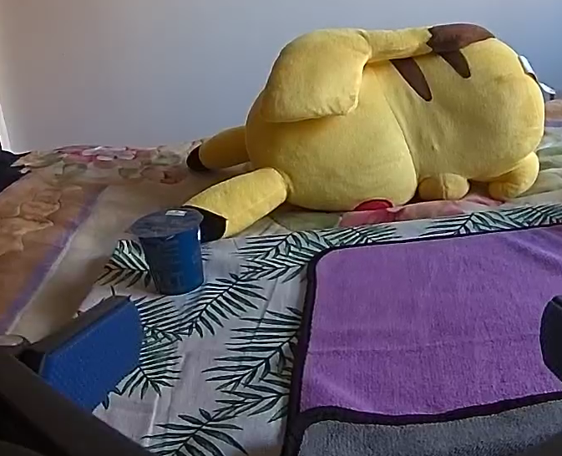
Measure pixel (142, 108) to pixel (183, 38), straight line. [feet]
0.8 ft

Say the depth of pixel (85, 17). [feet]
5.6 ft

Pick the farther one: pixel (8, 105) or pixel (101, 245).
pixel (8, 105)

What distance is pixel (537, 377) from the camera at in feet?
1.3 ft

